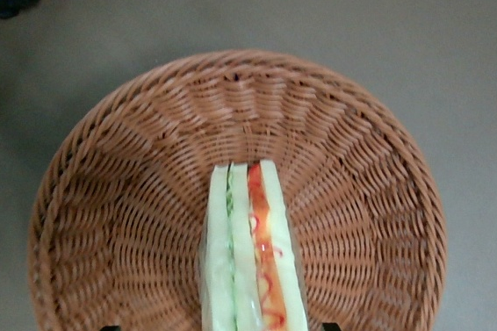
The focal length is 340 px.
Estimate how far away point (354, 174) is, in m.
0.284
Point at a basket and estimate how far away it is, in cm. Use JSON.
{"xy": [118, 214], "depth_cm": 27.3}
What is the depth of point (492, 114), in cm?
29.9
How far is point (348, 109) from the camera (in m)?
0.246
